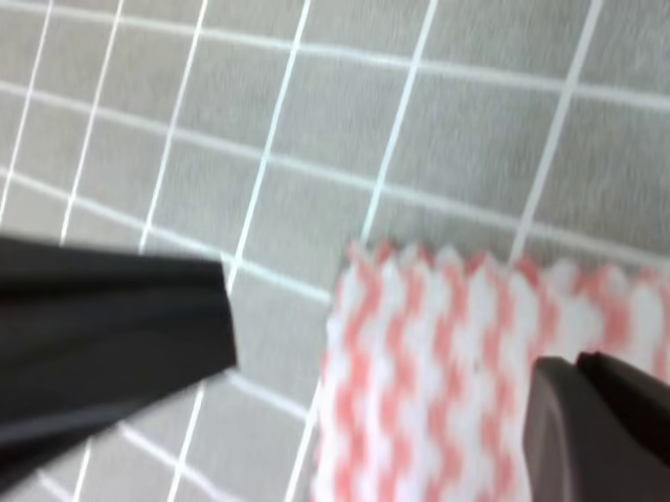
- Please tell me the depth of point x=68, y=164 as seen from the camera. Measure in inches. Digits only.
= 10.9
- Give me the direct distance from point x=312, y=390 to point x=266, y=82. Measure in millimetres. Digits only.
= 109
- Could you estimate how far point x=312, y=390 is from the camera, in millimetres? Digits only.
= 209
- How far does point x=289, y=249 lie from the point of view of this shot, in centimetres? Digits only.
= 21.7
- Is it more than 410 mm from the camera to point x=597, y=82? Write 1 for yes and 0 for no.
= 0
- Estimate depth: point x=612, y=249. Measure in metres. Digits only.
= 0.166
